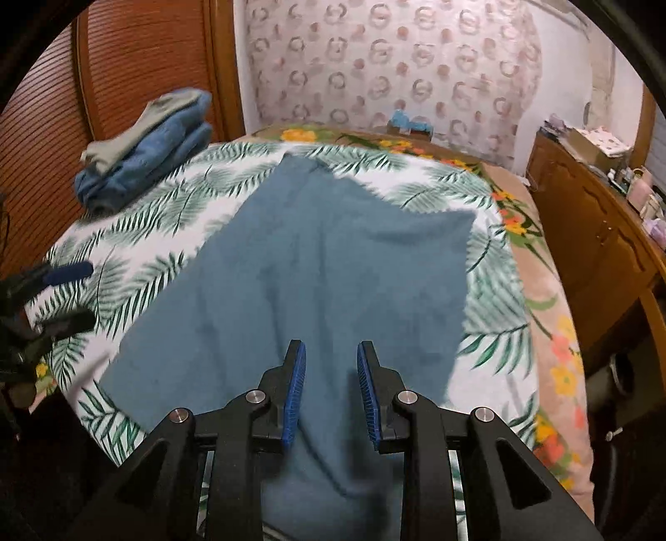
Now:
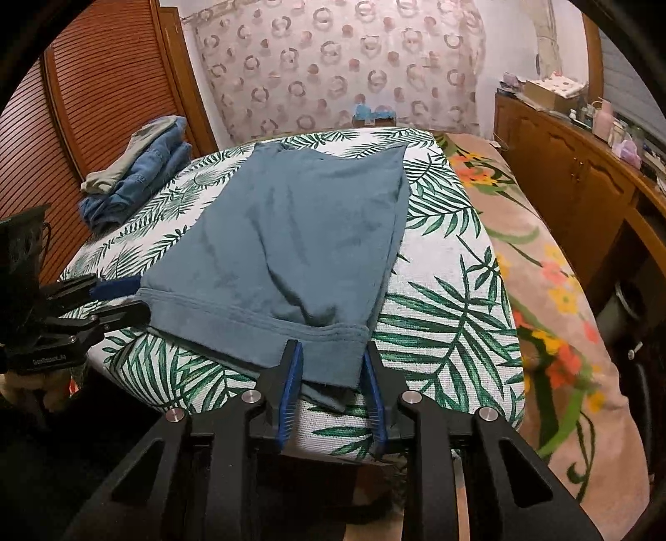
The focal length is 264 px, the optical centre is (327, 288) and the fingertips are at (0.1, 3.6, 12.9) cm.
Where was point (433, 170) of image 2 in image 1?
[492, 252]
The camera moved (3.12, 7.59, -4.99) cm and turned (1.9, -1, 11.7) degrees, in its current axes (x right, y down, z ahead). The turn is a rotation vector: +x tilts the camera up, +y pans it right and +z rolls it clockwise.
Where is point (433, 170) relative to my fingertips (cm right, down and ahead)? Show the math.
Match in image 1: (492, 252)
Lens distortion: too large to triangulate
Estimated depth ≈ 26.5 cm
Right of the camera ≈ 12.2 cm
Down from the camera ≈ -13.6 cm
Offset = (right, down, depth) − fingertips = (12.2, -13.6, 26.5) − (0.1, 3.6, 12.9) = (12.1, -17.2, 13.6) cm
Between the fingers? no
